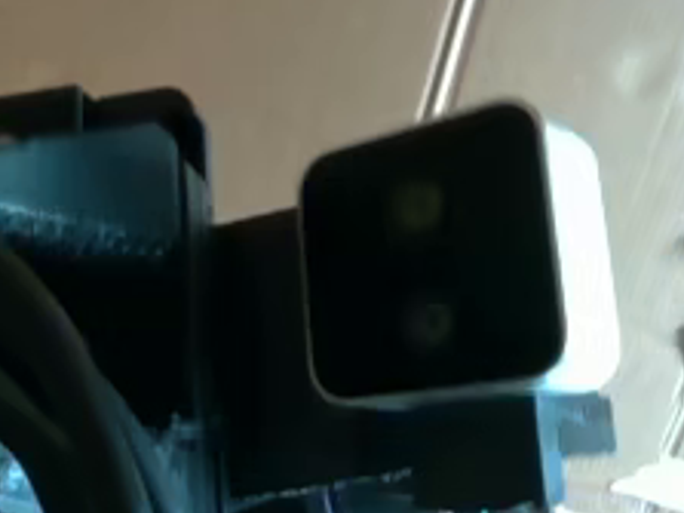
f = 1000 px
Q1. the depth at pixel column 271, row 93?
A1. 93.3 cm

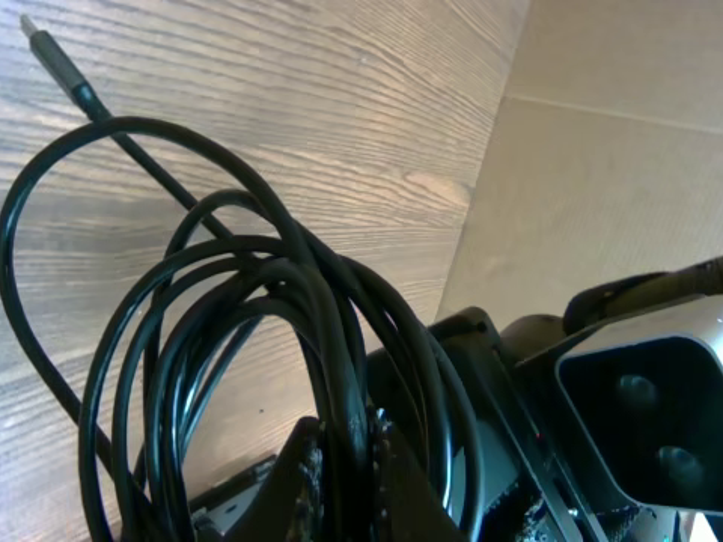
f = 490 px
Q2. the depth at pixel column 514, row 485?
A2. 13.9 cm

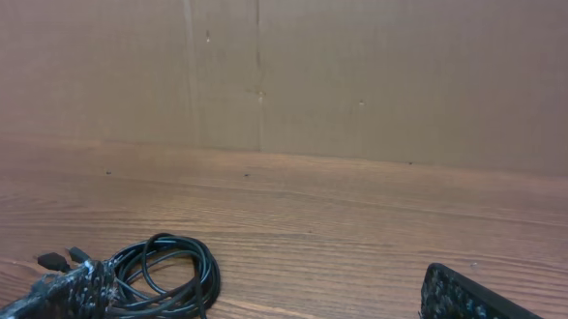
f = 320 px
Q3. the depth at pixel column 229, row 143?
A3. 66.4 cm

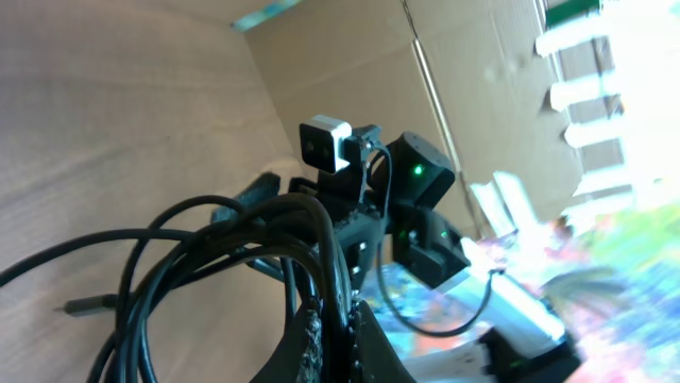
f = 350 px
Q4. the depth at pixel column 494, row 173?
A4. 98.3 cm

